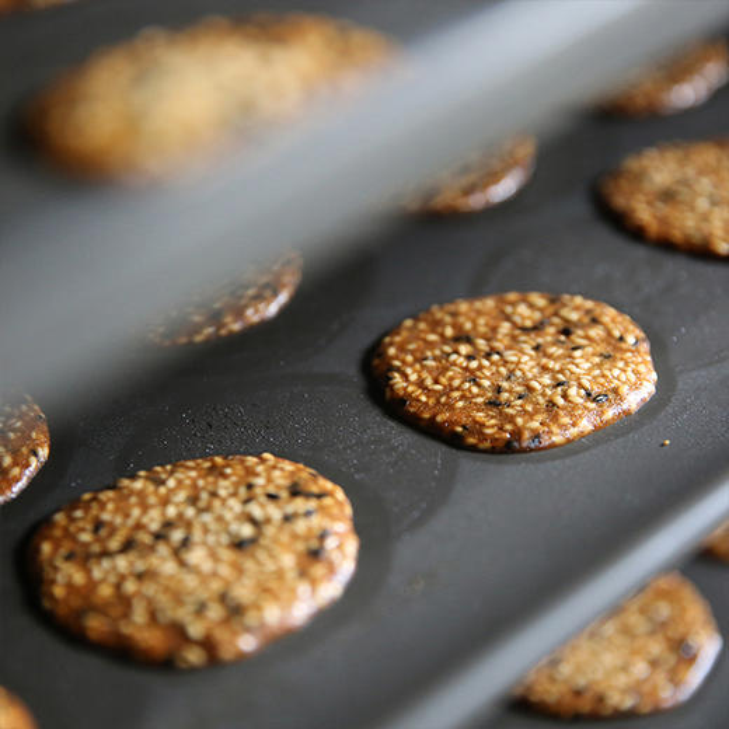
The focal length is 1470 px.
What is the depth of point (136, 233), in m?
0.21
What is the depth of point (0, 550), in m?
0.33
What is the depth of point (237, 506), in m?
0.33
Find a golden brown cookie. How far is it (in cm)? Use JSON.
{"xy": [194, 90], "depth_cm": 24.7}
